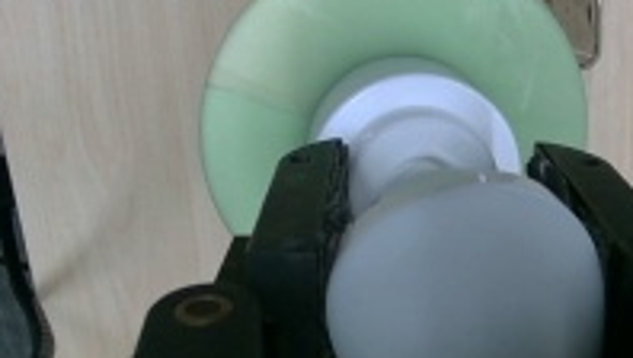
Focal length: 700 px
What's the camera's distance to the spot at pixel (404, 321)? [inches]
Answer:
It's 3 in away.
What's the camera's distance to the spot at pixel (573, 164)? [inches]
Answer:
It's 4 in away.
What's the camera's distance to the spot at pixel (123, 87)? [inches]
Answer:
It's 17 in away.
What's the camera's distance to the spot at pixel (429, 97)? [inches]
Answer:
It's 5 in away.
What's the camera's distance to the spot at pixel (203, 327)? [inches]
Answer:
It's 3 in away.
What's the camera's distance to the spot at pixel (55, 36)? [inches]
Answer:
It's 17 in away.
